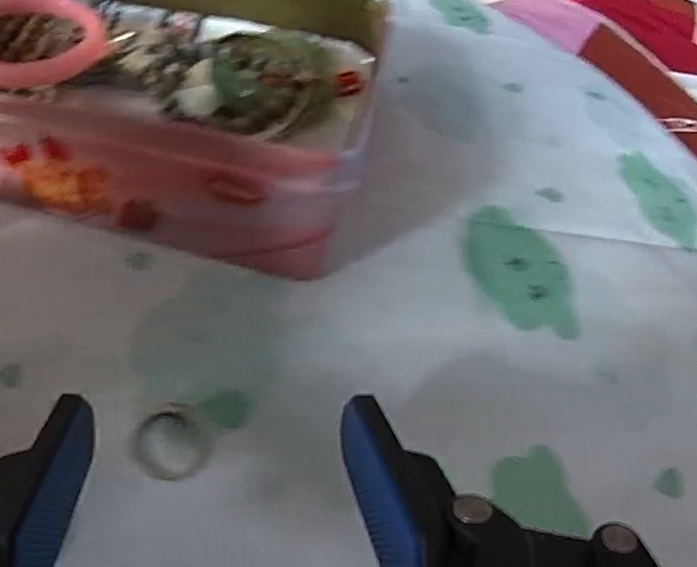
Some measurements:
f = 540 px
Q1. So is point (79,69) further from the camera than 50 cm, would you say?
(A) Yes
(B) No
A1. B

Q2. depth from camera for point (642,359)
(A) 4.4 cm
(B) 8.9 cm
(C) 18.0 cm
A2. C

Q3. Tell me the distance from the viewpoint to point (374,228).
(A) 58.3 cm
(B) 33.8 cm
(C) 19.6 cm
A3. C

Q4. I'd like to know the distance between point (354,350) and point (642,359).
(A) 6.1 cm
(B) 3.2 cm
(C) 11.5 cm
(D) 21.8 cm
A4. C

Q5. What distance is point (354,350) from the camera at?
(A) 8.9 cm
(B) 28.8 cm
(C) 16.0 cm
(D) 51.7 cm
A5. C

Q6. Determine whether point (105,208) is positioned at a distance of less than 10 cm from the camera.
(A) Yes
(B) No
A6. B

